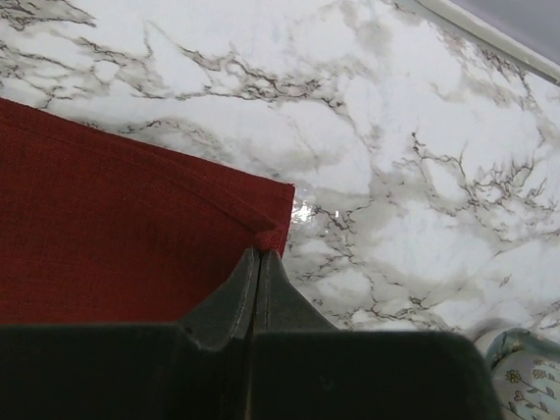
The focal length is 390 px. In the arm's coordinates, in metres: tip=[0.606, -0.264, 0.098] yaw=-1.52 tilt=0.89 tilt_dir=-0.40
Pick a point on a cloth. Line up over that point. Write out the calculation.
Cloth: at (92, 226)
Spot straight below the gripper: (214, 237)
Offset right in the picture: about -0.058 m
Offset up in the picture: about 0.010 m
Picture right, in the arm's axes = (cos(yaw), sin(yaw)) = (cos(-1.52), sin(-1.52)) = (0.051, -0.999)
Picture up, in the arm's axes = (-sin(yaw), cos(yaw)) = (0.999, 0.051)
Move = offset right * picture right + offset up * picture up = -0.058 * (0.051, -0.999) + 0.010 * (0.999, 0.051) = (0.007, 0.058) m
Goal = tip + move = (0.606, -0.264) + (0.007, 0.058) = (0.613, -0.206) m
Distance to move = sqrt(0.007^2 + 0.058^2) = 0.058 m
Lined up before moving (within 0.02 m)? 0.058 >= 0.02, so no
